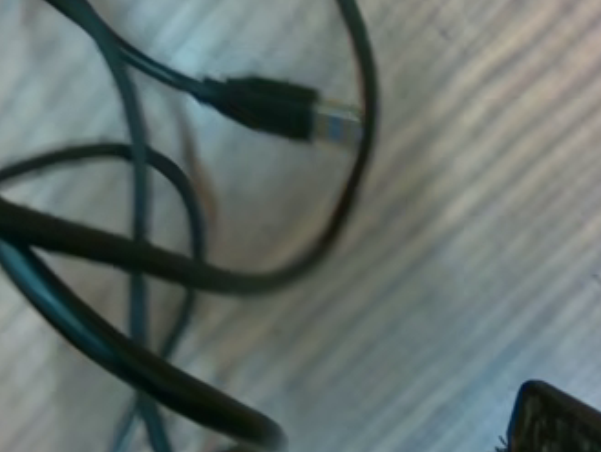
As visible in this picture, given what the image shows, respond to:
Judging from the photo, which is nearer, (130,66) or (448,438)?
(130,66)

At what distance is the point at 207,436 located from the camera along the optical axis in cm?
19.0

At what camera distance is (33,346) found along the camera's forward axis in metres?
0.18

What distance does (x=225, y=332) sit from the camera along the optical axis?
187 mm

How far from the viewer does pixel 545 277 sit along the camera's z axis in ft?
0.64

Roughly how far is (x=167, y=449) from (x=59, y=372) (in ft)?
0.14

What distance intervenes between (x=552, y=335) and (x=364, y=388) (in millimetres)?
61

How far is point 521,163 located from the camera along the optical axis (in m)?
0.19

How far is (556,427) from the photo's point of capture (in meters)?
0.09

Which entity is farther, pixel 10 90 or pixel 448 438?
pixel 448 438

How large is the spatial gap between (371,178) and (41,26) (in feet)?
0.37

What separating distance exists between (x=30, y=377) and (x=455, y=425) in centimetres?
13.6

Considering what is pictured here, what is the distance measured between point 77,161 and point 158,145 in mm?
26

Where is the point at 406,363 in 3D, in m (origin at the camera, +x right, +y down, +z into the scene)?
(0.032, 0.043, 0.194)

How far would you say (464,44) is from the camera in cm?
18.4

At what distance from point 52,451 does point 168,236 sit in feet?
0.26

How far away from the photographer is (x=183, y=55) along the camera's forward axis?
0.577 feet

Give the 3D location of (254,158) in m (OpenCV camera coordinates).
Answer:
(-0.015, -0.021, 0.182)

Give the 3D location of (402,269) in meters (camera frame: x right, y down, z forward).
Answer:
(0.031, 0.013, 0.190)

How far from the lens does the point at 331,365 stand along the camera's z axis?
0.19 metres
